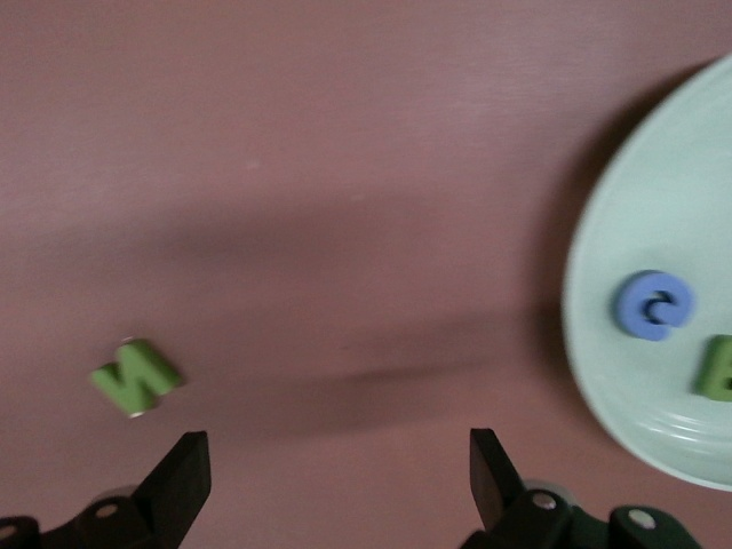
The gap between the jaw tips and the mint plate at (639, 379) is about 15.0 cm.
